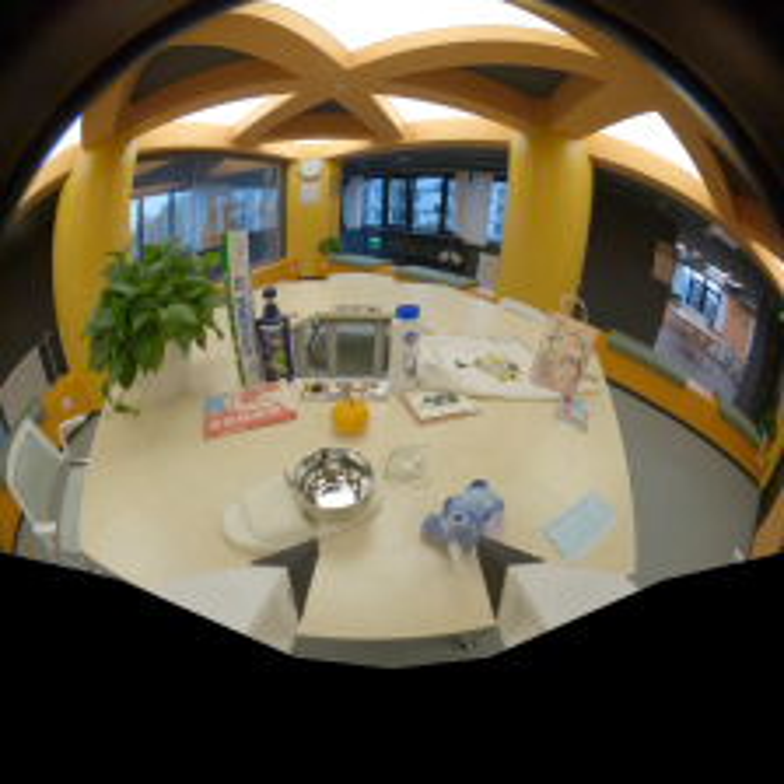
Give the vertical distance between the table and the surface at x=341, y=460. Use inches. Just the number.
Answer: 3.4
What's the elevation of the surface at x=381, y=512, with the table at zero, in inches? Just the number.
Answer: 0.0
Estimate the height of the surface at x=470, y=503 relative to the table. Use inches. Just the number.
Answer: 2.7
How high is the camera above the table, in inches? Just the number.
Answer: 15.6
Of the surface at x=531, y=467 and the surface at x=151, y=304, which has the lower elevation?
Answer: surface at x=531, y=467
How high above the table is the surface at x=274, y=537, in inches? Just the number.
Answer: 0.9
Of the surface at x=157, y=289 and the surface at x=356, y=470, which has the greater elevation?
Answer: surface at x=157, y=289
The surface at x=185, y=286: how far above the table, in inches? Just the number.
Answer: 11.3
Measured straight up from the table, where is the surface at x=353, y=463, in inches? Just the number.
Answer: 3.3
